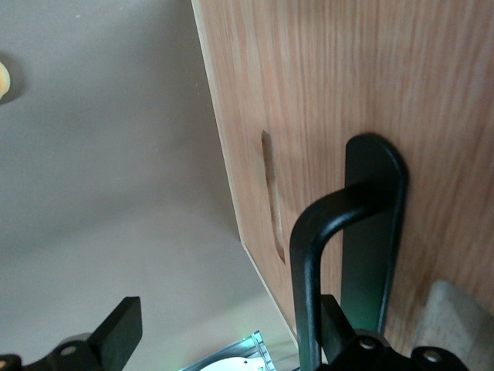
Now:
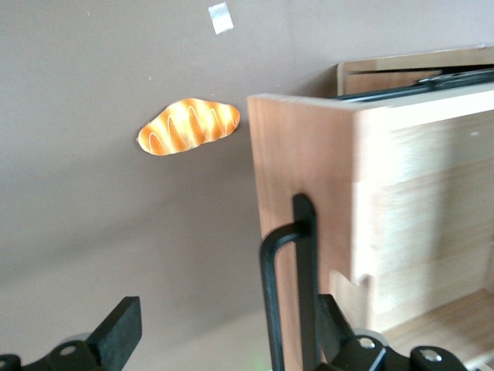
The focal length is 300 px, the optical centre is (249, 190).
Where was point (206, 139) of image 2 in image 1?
out of view
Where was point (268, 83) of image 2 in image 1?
[55, 12]
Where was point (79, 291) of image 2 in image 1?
out of view
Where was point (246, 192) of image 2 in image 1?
[73, 186]
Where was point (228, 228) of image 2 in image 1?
[59, 234]
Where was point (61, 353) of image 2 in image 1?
on the gripper
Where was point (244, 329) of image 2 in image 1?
hidden
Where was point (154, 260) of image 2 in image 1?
out of view
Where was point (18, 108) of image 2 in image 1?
out of view
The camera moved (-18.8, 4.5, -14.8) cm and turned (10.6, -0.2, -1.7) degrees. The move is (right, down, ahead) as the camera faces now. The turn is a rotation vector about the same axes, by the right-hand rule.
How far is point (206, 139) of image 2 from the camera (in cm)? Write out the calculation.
In image 1: out of view, so can't triangulate
Depth by eye: about 39.5 cm
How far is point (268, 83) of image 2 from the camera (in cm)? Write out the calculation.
In image 1: (55, 12)
Lens distortion: small
With the camera's turn undone = (55, 12) rotated by (-10.6, 0.2, 1.7) degrees = (77, 76)
Parallax in x = 77 - 268 = -191 px
Pixels from centre = 77 - 249 = -172 px
Depth = (focal length * move right - pixels from centre * move ahead) / parallax = (300 * (-18.8) - (-172) * (-14.8)) / (-191) = (-5640 - 2545.6) / (-191) = -8185.6 / (-191) = 42.9 cm
